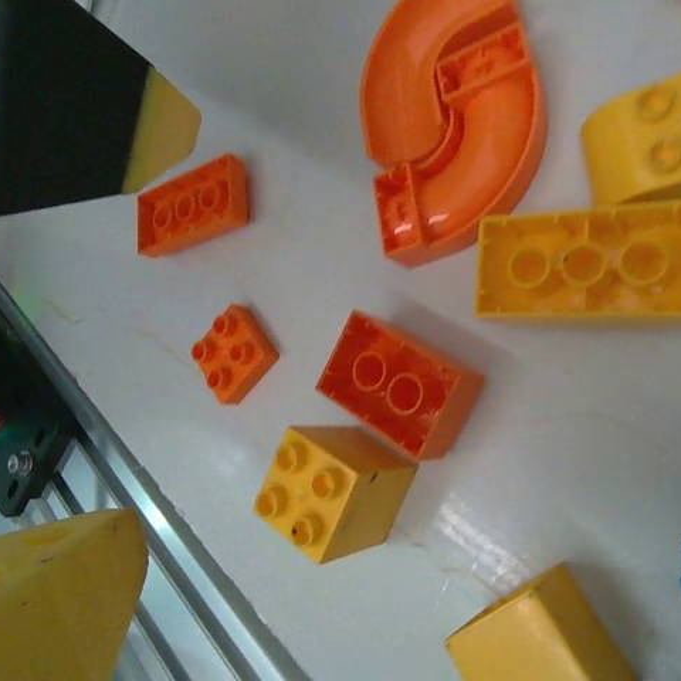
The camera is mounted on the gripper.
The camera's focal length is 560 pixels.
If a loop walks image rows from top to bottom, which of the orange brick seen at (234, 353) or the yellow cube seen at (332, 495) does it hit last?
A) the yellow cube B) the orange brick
A) the yellow cube
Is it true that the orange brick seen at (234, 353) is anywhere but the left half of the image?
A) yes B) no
B) no
